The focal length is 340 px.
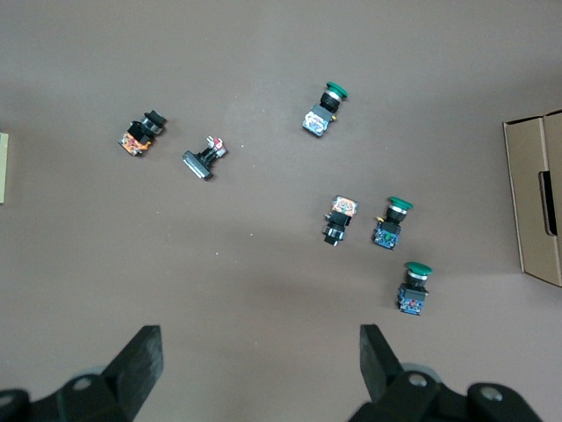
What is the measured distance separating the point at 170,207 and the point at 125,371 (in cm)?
47.9

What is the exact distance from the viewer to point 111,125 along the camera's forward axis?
56.2 cm

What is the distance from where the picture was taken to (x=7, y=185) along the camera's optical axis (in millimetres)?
585

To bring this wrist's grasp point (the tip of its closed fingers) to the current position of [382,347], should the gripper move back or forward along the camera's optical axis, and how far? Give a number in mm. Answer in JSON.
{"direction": "back", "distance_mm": 39}

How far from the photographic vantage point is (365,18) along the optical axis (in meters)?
0.52

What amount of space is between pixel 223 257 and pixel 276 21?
38.7 cm

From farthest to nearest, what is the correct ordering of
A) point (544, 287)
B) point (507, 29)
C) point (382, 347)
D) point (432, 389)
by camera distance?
point (544, 287), point (507, 29), point (382, 347), point (432, 389)

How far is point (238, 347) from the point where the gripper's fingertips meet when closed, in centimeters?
46.6

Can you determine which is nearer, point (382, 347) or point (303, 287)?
point (382, 347)

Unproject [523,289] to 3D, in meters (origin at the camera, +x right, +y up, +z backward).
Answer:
(0.390, -0.125, -0.546)

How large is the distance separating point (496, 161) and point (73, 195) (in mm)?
699

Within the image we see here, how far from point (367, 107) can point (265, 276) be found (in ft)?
1.05

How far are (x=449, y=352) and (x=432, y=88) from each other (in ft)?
1.41

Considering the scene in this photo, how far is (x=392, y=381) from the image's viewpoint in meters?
0.11

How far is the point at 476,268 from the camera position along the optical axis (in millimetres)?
547

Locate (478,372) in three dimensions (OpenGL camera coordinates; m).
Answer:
(0.328, -0.269, -0.565)

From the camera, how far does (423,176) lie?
1.764ft

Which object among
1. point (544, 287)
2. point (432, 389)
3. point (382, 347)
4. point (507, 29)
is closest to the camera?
point (432, 389)

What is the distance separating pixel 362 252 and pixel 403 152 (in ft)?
0.57

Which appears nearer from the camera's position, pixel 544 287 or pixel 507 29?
pixel 507 29

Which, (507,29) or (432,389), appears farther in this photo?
(507,29)

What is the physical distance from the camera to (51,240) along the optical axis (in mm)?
591

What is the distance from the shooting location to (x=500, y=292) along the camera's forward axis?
1.801ft

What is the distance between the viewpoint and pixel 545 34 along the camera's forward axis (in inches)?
19.84

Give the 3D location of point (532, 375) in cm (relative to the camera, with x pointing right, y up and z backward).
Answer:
(41.4, -27.1, -56.0)

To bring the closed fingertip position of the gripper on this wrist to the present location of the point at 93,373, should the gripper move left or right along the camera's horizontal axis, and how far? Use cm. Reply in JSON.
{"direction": "left", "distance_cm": 5.2}

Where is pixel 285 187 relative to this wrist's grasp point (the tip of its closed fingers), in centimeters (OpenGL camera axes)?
(1.5, 10.0, -39.0)
